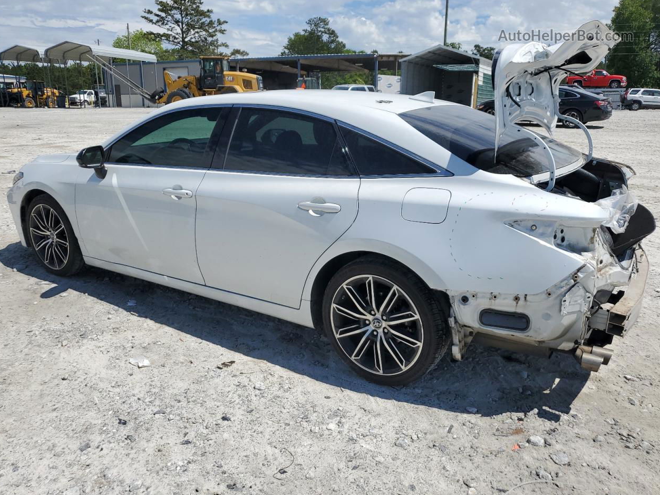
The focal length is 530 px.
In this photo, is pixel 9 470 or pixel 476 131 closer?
pixel 9 470

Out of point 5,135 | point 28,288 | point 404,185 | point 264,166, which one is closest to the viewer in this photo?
point 404,185

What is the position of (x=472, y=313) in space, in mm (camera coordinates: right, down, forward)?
(720, 336, 2680)

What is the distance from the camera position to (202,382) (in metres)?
3.17

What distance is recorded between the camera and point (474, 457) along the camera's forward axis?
100 inches

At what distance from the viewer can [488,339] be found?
2844mm

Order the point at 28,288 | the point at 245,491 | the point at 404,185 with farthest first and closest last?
the point at 28,288 → the point at 404,185 → the point at 245,491

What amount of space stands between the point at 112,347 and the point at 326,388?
1529 mm

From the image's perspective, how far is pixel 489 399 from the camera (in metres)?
3.02

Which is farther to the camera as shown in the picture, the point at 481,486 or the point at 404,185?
the point at 404,185

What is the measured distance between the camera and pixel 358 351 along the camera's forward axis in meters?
3.15

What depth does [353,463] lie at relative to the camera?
2.50 m

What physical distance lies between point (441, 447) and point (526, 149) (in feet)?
5.70

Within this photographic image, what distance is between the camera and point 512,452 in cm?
258

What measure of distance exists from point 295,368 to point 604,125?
23577mm

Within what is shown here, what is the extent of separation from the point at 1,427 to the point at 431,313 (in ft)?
7.54

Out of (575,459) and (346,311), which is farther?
(346,311)

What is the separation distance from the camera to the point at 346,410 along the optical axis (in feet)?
9.55

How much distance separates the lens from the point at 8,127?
20744 mm

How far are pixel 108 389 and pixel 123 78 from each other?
1448 inches

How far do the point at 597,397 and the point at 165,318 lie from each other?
298cm

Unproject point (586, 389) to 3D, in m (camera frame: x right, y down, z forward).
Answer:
(1.51, 0.83, 3.11)

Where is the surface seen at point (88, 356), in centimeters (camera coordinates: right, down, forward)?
(-157, 71, 346)
